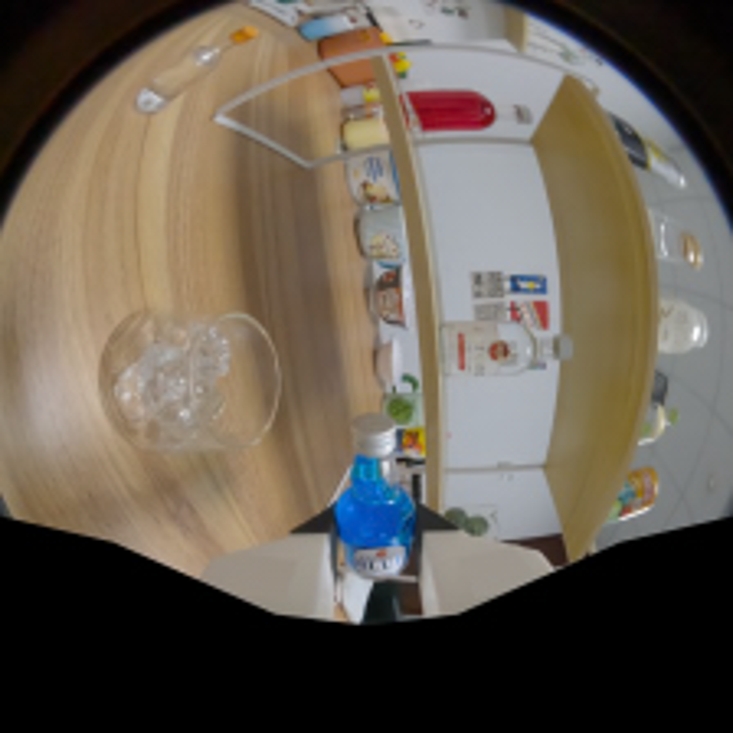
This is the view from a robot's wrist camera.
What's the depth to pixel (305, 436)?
328mm
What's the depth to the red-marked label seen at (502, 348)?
167mm
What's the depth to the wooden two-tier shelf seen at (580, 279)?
226mm
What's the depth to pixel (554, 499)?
295mm
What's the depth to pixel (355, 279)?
523mm
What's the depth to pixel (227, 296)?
209mm
